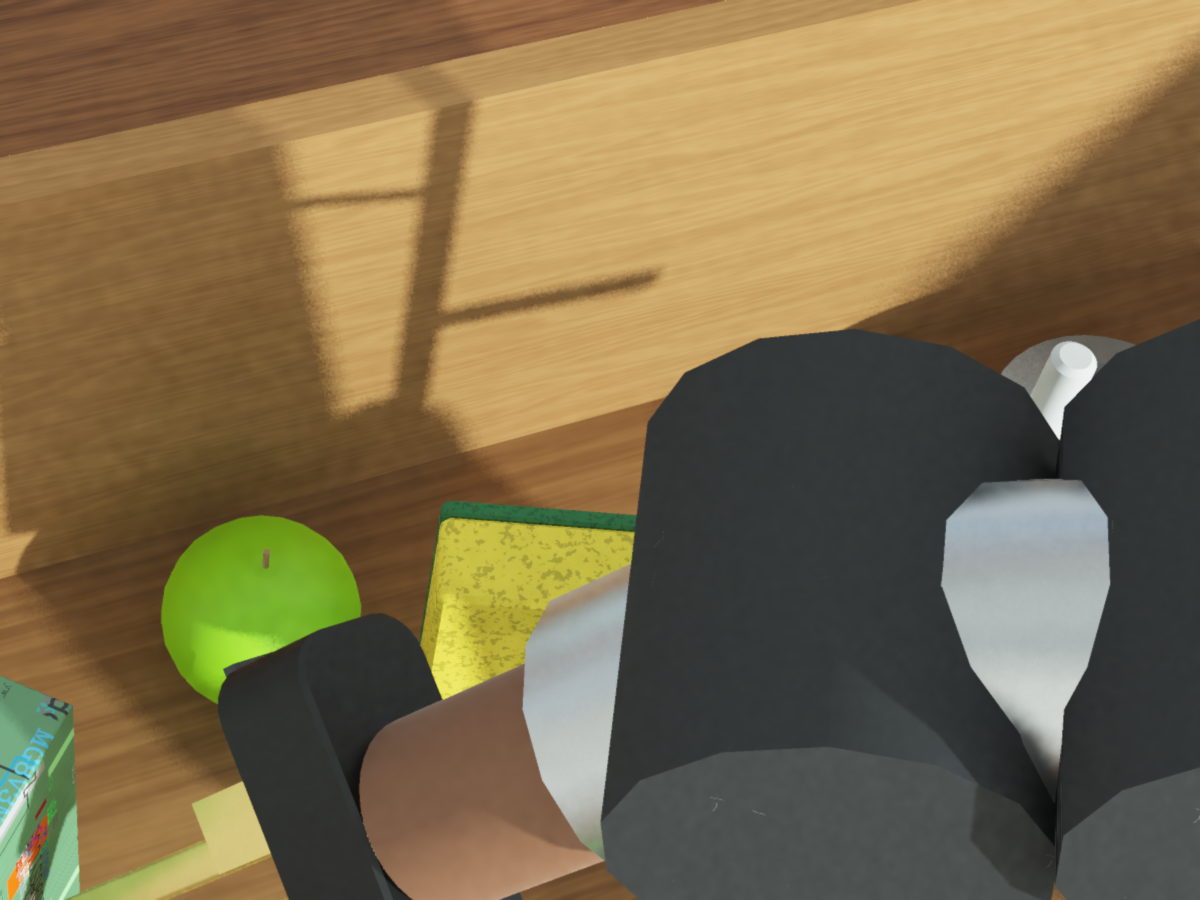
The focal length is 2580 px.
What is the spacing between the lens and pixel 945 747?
0.571m

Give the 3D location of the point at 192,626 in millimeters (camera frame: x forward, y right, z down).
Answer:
(972, -153, 66)

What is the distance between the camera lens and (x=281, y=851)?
2.381ft

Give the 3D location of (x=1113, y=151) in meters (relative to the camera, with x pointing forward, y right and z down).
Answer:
(1.123, 0.223, -0.130)

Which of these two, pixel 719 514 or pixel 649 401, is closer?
pixel 719 514

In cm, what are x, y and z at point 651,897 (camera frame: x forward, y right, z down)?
(63.4, 1.3, 11.0)

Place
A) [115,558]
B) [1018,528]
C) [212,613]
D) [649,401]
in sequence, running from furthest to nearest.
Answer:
1. [649,401]
2. [115,558]
3. [212,613]
4. [1018,528]

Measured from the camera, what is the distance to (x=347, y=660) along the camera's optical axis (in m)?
0.728

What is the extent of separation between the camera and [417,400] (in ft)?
3.463

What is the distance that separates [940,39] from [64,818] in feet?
1.460

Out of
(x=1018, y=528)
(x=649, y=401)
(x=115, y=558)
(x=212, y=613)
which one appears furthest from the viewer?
(x=649, y=401)

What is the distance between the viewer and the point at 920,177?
1075 millimetres

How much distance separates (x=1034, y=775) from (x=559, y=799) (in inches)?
4.93

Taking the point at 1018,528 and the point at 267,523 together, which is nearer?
the point at 1018,528

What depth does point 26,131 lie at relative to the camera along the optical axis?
81.45 inches

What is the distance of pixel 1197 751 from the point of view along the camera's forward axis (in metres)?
0.536

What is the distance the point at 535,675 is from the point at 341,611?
338 millimetres

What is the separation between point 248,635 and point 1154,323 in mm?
474

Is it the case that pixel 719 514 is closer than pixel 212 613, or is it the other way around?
pixel 719 514

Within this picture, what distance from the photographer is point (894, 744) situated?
0.568 m

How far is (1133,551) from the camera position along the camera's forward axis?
57.7cm

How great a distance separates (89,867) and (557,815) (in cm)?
35.8

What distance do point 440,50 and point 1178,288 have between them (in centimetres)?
108.2
